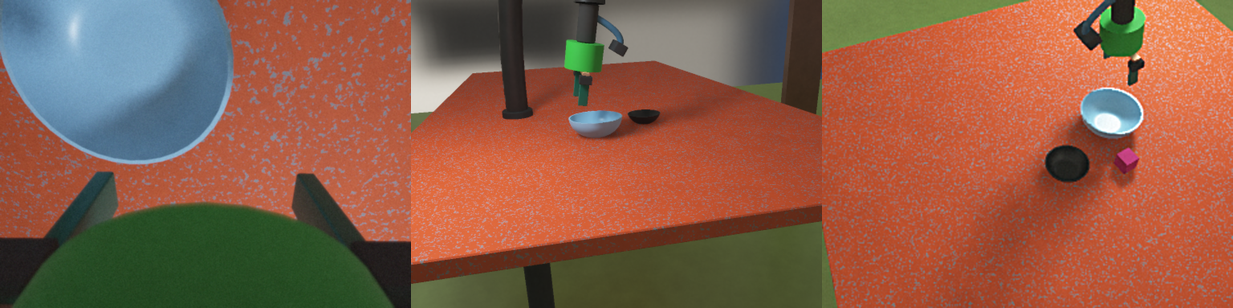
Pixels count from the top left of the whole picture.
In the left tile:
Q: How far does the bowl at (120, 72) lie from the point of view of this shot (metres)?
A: Roughly 0.192 metres
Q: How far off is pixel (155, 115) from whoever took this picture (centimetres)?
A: Roughly 20.2 centimetres
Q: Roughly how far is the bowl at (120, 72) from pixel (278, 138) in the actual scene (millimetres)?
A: Roughly 131 millimetres
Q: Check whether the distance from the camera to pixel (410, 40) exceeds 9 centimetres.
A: Yes
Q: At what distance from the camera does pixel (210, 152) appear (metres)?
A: Roughly 0.231 metres
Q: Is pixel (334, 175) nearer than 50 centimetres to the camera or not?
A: Yes
